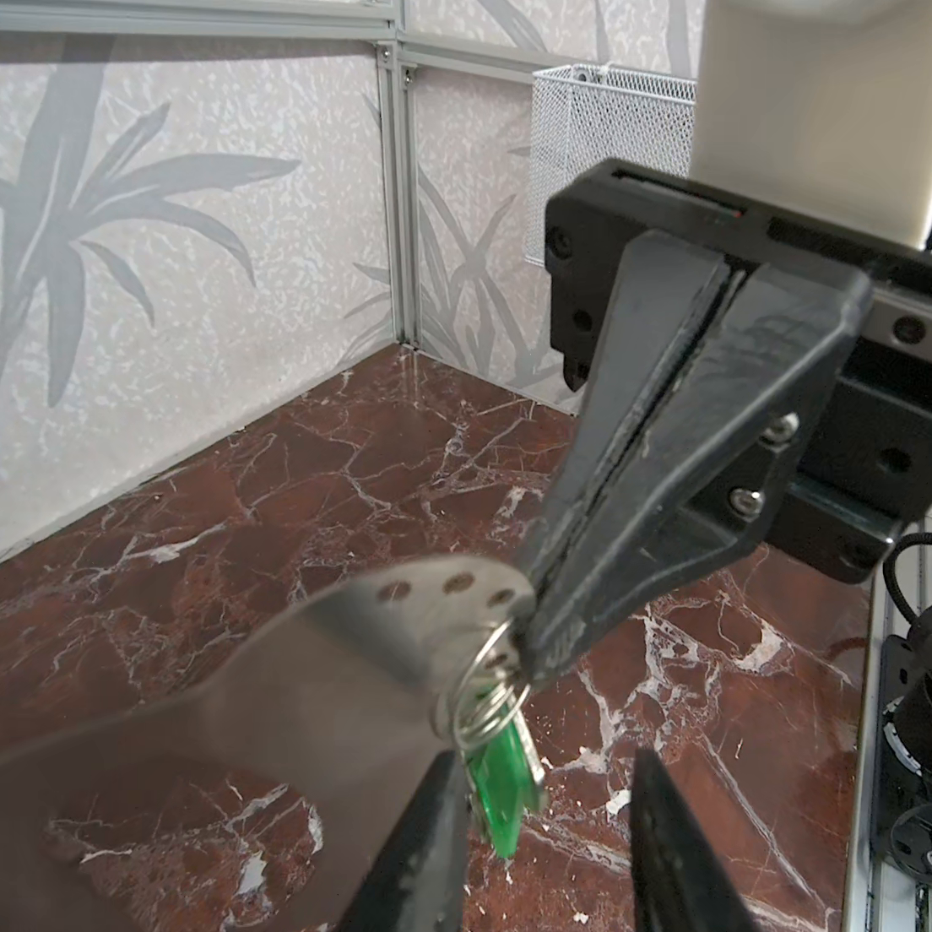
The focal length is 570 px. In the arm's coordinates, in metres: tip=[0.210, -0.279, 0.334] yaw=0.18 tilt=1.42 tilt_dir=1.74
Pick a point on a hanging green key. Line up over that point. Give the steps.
Hanging green key: at (502, 777)
Spot straight below the gripper: (539, 809)
Error right in the picture ~ -0.007 m
Error up in the picture ~ 0.002 m
Picture right, in the arm's axes = (cos(yaw), sin(yaw)) = (cos(0.18), sin(0.18)) = (0.984, 0.179)
Picture up, in the arm's axes = (-sin(yaw), cos(yaw)) = (-0.179, 0.984)
Move = error right * picture right + error up * picture up = -0.007 * (0.984, 0.179) + 0.002 * (-0.179, 0.984) = (-0.007, 0.001) m
Goal = tip + move = (0.210, -0.279) + (-0.007, 0.001) = (0.203, -0.278) m
Distance to move = sqrt((-0.007)**2 + 0.001**2) = 0.007 m
Lined up before moving (within 0.02 m)? 0.007 < 0.02, so yes
